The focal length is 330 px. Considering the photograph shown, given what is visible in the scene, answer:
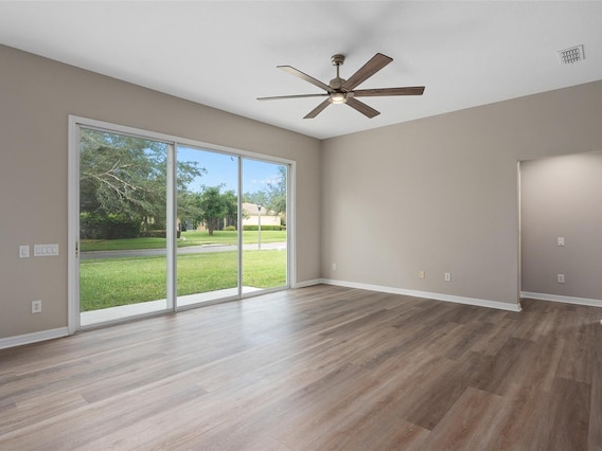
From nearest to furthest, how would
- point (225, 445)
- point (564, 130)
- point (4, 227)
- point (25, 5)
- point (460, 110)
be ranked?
point (225, 445) < point (25, 5) < point (4, 227) < point (564, 130) < point (460, 110)

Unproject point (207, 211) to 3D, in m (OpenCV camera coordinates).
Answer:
(-1.42, -0.22, 5.08)

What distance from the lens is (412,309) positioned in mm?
4762

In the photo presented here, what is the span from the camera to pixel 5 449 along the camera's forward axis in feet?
6.00

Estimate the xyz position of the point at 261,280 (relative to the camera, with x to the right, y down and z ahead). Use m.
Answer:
(-0.72, 0.99, 6.03)

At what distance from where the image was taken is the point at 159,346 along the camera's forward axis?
10.9 feet

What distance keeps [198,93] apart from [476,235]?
451cm

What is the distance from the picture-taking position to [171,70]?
384cm

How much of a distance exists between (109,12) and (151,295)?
3.30 meters

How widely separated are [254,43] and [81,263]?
310 cm

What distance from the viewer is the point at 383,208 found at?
606 cm

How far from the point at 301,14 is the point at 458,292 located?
4437 mm

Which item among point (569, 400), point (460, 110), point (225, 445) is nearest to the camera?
point (225, 445)

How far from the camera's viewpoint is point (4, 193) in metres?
3.32

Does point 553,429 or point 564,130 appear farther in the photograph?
point 564,130

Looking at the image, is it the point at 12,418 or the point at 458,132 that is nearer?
the point at 12,418

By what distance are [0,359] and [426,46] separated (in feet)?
16.2

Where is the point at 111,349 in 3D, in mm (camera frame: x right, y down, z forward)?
(-1838, 1211, 3260)

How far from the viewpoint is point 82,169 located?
3.91 metres

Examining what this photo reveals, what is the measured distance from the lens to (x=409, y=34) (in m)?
3.09

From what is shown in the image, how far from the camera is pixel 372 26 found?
9.76 ft

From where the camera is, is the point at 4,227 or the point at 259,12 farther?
the point at 4,227

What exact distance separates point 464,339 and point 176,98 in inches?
186
